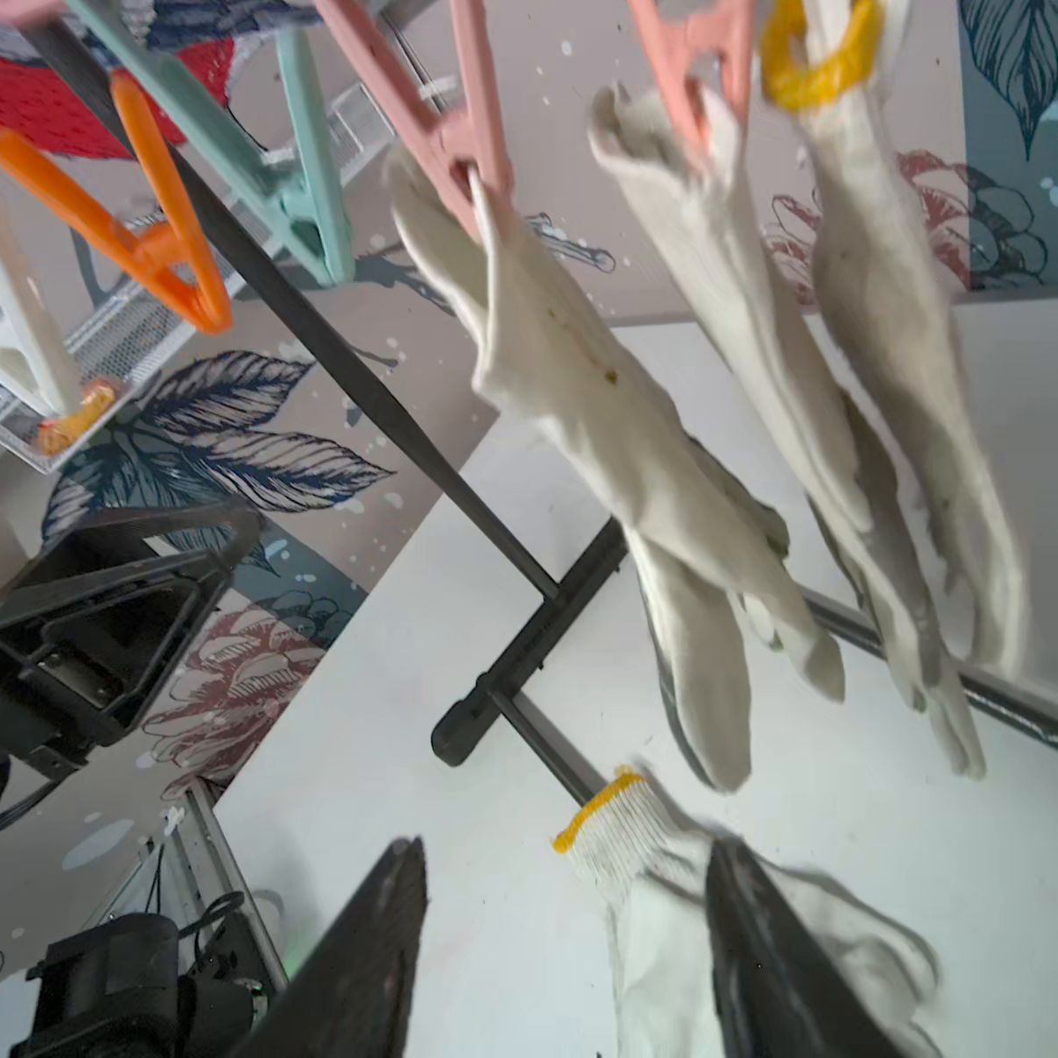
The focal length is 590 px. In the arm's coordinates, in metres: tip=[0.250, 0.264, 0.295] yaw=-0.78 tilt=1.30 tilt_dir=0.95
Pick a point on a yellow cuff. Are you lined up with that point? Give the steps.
Yellow cuff: at (629, 780)
Spot straight below the gripper: below the image
Offset right in the image ≈ -0.099 m
Offset up in the image ≈ 0.137 m
Image right, in the arm's axes = (cos(yaw), sin(yaw)) = (cos(-0.78), sin(-0.78)) = (0.711, -0.703)
Image up, in the arm's axes = (-sin(yaw), cos(yaw)) = (0.703, 0.711)
Move = offset right × image right + offset up × image up = -0.099 × (0.711, -0.703) + 0.137 × (0.703, 0.711) = (0.026, 0.167) m
Target = tip + move = (0.250, 0.264) + (0.026, 0.167) = (0.276, 0.431) m
Length of the move = √(0.026² + 0.167²) = 0.169 m
Lined up (within 0.02 m)? 0.169 ≥ 0.02, so no
